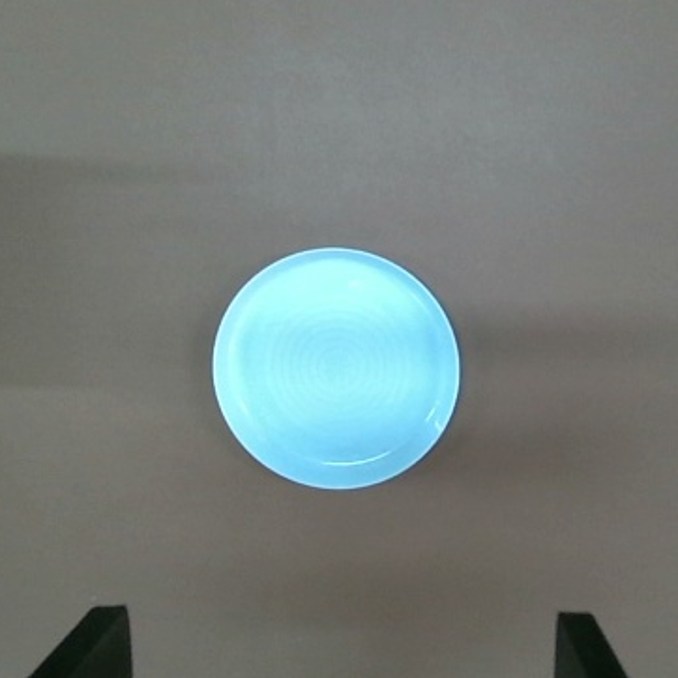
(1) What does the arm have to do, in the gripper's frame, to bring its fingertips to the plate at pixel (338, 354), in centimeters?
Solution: left: 3.1, up: 2.3 and forward: 39.1
